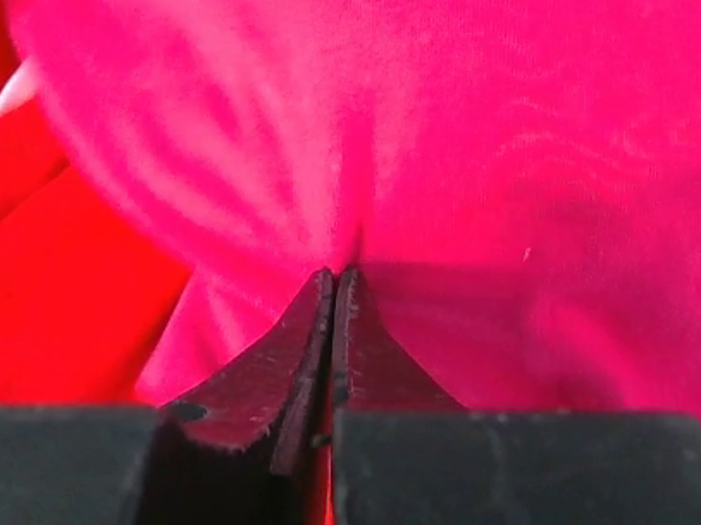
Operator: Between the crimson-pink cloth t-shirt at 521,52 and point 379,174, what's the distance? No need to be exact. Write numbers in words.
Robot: forty-three millimetres
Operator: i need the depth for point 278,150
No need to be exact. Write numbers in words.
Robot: one hundred fifty millimetres
